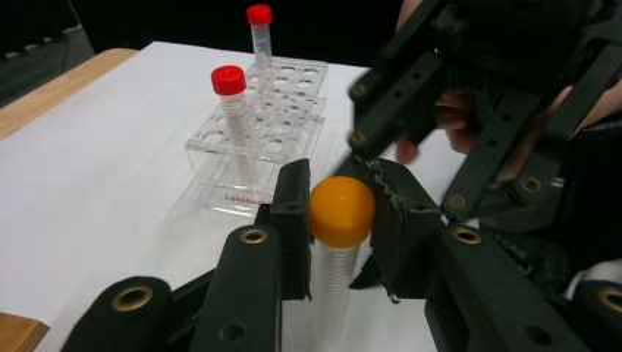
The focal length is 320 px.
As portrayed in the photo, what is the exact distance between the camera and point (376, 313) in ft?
0.72

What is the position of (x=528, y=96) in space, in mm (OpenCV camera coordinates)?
(75, -28, 108)

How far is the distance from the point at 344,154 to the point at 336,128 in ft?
0.16

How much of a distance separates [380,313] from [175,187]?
0.21 metres

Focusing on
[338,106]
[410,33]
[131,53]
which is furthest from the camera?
[131,53]

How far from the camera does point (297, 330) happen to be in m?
0.21

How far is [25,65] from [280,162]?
2.31 metres

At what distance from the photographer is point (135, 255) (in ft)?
0.82

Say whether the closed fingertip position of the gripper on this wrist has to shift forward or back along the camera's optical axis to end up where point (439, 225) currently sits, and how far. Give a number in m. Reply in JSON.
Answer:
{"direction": "back", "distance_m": 0.042}

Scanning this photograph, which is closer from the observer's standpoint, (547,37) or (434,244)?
(434,244)

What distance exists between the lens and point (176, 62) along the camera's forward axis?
48.5 centimetres

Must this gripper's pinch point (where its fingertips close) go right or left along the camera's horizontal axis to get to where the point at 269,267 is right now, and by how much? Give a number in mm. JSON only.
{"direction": "left", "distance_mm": 18}

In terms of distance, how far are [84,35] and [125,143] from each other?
2329mm

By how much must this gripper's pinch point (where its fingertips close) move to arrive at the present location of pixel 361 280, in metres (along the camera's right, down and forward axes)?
(0.009, 0.030, 0.002)

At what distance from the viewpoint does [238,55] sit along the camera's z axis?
0.51m

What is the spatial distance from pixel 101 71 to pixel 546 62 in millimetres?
589

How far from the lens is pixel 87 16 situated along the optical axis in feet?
3.94

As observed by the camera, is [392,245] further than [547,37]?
No

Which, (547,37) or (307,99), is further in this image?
(307,99)

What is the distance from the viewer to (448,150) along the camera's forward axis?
34.4 cm

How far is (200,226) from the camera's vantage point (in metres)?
0.27

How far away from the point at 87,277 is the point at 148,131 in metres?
0.18

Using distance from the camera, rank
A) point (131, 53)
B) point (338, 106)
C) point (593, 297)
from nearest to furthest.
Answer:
1. point (593, 297)
2. point (338, 106)
3. point (131, 53)

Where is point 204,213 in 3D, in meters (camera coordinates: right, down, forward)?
(-0.094, 0.032, 0.281)

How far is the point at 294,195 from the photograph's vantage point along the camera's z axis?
8.5 centimetres

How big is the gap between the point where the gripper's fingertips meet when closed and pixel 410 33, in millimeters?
80

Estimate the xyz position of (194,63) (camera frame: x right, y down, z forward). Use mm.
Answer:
(-178, -172, 483)
